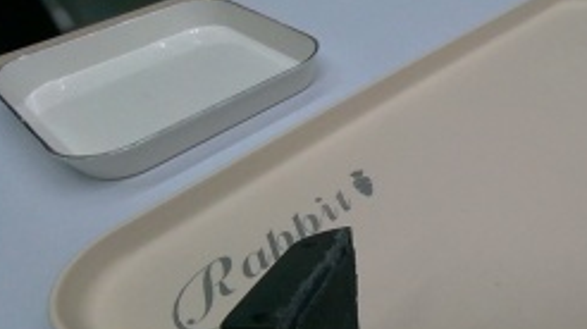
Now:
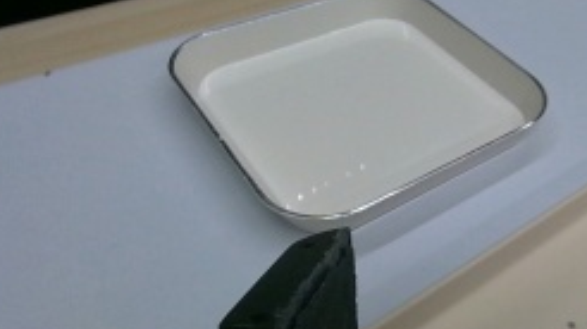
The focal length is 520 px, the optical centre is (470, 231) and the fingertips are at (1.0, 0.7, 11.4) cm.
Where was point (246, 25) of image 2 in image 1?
[62, 45]
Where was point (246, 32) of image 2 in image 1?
[63, 52]
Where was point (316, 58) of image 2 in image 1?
[133, 64]
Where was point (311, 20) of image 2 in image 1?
[128, 36]
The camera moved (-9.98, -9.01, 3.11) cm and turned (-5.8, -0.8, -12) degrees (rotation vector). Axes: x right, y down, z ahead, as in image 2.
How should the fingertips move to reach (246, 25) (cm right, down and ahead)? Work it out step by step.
Same point in image 1: (62, 45)
Lens distortion: small
With the camera's turn undone = (62, 45) rotated by (5.8, 0.8, 12) degrees = (108, -99)
Disparity in x = 108 - 246 = -138 px
Pixels from centre = 108 - 470 = -362 px
Depth = (focal length * move right - pixels from centre * move ahead) / disparity = (520 * (-9.98) - (-362) * 3.11) / (-138) = (-5189.6 - (-1125.82)) / (-138) = -4063.78 / (-138) = 29.4 cm
Right of the camera ≈ -12.8 cm
Down from the camera ≈ -11.8 cm
From the fingertips = (right, down, depth) - fingertips = (-12.8, -11.8, 29.4) - (1.0, 0.7, 11.4) = (-13.8, -12.5, 18.0) cm
Between the fingers? no
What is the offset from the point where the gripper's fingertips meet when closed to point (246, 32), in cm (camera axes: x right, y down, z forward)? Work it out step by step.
Same point in image 1: (63, 52)
Lens distortion: small
With the camera's turn undone = (63, 52) rotated by (5.8, 0.8, 12) degrees = (108, -91)
Disparity in x = 108 - 246 = -138 px
Pixels from centre = 108 - 470 = -362 px
Depth = (focal length * move right - pixels from centre * move ahead) / disparity = (520 * (-9.98) - (-362) * 3.11) / (-138) = (-5189.6 - (-1125.82)) / (-138) = -4063.78 / (-138) = 29.4 cm
Right of the camera ≈ -12.7 cm
Down from the camera ≈ -11.4 cm
From the fingertips = (right, down, depth) - fingertips = (-12.7, -11.4, 29.4) - (1.0, 0.7, 11.4) = (-13.7, -12.1, 18.0) cm
Between the fingers? no
